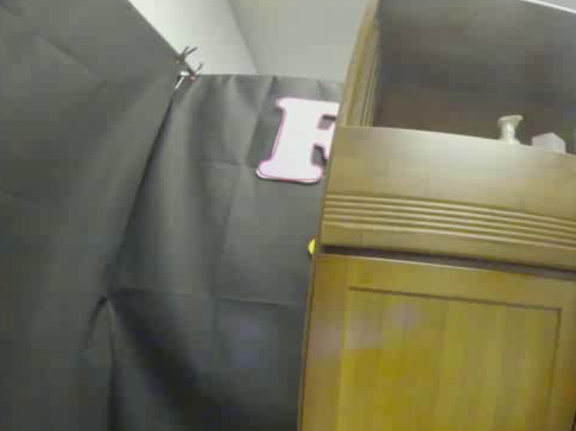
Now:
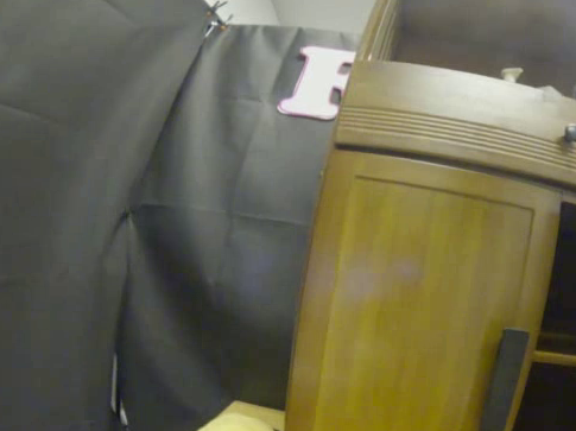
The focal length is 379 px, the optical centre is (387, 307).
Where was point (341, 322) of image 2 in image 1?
out of view
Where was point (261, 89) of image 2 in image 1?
[238, 151]
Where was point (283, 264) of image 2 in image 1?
[276, 346]
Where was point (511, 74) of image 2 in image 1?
[509, 124]
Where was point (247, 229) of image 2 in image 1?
[234, 310]
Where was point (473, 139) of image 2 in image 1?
[484, 225]
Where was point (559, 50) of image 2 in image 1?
[558, 88]
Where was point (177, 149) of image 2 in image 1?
[153, 222]
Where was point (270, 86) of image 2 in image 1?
[246, 146]
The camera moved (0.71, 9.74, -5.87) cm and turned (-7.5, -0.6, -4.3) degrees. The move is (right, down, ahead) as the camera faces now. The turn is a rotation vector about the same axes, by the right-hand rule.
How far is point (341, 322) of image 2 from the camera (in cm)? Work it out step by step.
Same point in image 1: out of view, so can't triangulate
Depth by eye ≈ 43.0 cm
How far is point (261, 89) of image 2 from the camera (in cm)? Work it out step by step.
Same point in image 1: (238, 151)
Lens distortion: too large to triangulate
Depth by eye ≈ 91.3 cm
